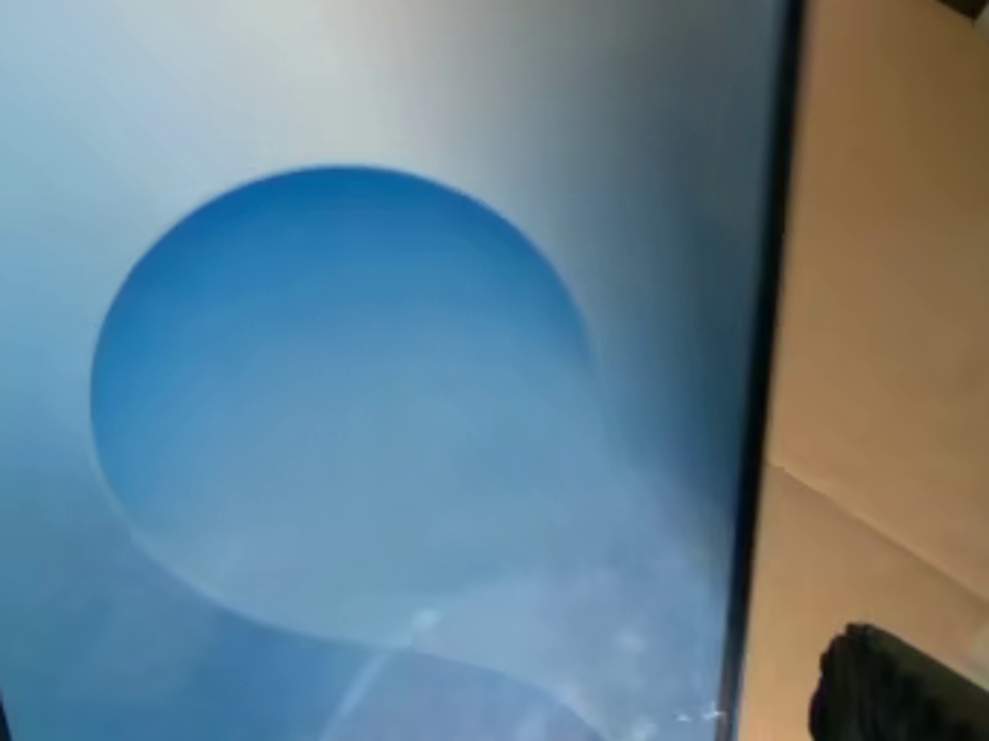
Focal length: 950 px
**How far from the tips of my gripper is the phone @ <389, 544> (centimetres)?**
roughly 1.7 cm

